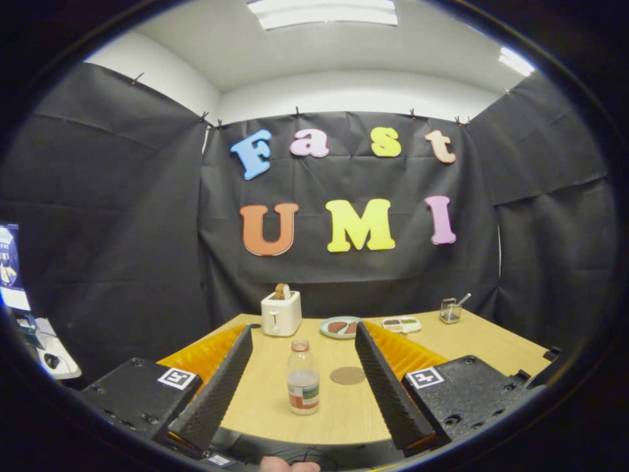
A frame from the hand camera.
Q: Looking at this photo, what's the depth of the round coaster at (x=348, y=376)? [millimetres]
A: 428 millimetres
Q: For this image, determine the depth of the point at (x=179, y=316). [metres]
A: 0.89 metres
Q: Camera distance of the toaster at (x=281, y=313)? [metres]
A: 0.72 metres
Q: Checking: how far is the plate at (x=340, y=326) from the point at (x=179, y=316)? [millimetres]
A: 823 millimetres
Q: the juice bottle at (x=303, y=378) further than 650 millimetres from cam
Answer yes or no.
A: No
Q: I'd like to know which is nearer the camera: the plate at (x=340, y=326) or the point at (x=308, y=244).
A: The plate at (x=340, y=326)
